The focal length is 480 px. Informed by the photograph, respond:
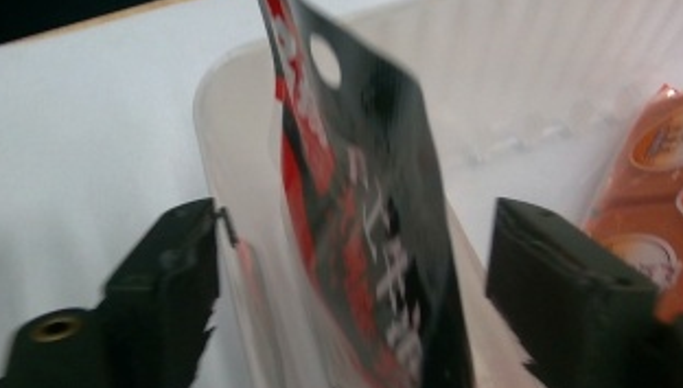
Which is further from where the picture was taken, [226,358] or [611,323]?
[226,358]

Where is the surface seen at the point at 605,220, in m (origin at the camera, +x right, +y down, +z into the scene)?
(0.100, 0.010, 0.186)

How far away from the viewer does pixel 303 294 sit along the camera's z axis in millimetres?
200

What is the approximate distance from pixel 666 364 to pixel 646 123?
0.18m

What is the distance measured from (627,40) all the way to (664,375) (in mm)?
190

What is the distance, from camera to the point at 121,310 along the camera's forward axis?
0.07 meters

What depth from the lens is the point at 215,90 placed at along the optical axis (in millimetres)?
146

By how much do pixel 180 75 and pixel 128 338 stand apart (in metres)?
0.23

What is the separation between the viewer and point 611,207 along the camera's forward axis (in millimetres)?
189

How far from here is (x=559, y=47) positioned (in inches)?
7.87

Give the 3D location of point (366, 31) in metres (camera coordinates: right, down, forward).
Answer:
(0.008, -0.054, 0.161)

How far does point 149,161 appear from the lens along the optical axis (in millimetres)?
242

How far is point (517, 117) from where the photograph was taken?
0.747 feet

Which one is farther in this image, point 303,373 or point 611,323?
point 303,373

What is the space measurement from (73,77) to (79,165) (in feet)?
0.23

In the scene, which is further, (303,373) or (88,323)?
(303,373)

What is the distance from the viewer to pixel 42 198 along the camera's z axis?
23.2 centimetres

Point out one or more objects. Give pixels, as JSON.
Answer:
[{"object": "dark-and-red packet", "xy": [377, 261]}]
